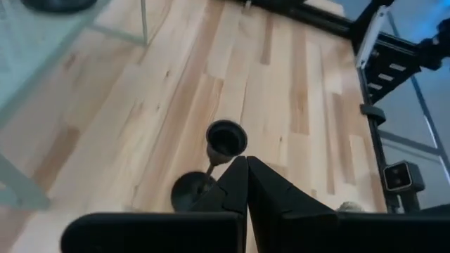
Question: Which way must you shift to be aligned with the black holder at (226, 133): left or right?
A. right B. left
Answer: B.

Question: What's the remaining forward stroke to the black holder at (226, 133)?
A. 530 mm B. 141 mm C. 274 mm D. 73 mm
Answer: D.

